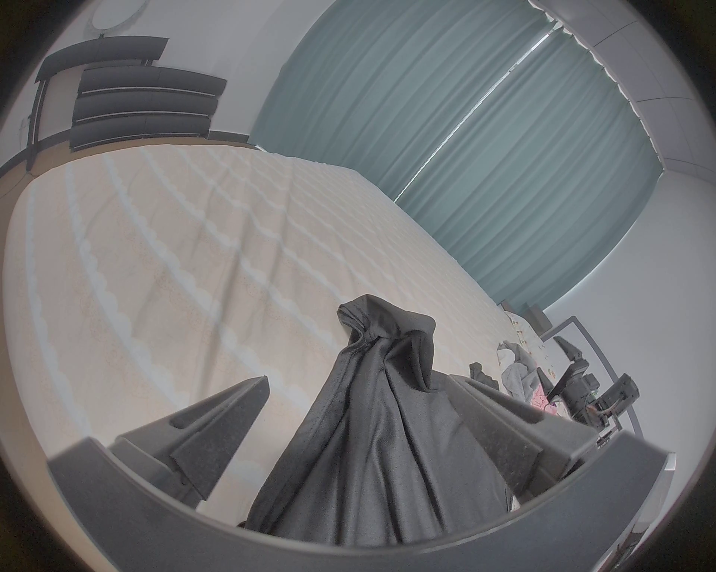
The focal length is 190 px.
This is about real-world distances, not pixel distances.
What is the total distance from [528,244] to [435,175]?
0.929m

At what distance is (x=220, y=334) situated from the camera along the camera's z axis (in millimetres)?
148

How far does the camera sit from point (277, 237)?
0.277m

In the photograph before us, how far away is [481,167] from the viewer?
1.103 m

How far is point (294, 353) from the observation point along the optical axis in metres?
0.183

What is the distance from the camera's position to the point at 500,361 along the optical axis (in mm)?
497

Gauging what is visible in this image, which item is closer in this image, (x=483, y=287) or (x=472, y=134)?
(x=472, y=134)

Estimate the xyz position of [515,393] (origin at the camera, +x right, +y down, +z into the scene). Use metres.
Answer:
(0.449, 0.307, 0.409)

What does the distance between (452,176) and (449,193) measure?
12.9 centimetres

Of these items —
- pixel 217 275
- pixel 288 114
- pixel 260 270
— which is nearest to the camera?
pixel 217 275

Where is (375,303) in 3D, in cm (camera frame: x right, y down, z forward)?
(2.4, 2.3, 25.2)

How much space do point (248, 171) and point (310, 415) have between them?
1.537 feet

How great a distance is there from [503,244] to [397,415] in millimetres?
1636

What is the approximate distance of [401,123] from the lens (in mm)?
1142

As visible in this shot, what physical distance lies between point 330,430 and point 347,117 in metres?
1.816

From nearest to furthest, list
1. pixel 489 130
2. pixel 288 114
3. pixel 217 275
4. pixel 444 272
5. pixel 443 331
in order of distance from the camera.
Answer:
1. pixel 217 275
2. pixel 443 331
3. pixel 444 272
4. pixel 489 130
5. pixel 288 114

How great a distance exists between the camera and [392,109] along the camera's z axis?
1.107 m

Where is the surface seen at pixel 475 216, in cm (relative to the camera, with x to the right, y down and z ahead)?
(89.5, -52.8, 128.0)

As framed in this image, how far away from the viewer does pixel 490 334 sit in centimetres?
63.1

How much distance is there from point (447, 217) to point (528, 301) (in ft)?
3.656

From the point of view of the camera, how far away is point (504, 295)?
147.1 cm

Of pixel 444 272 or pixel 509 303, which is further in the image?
pixel 509 303

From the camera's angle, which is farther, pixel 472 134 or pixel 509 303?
pixel 509 303
